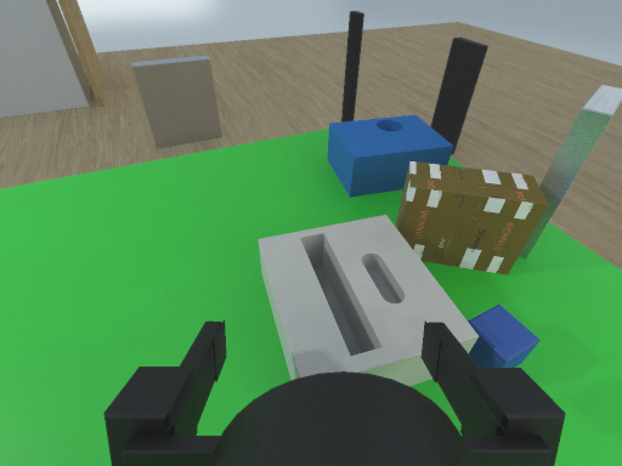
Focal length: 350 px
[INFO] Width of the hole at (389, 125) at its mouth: 0.029 m
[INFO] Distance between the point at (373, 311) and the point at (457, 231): 0.105 m
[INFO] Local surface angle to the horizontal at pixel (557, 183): 90 deg
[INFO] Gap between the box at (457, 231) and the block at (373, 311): 0.007 m
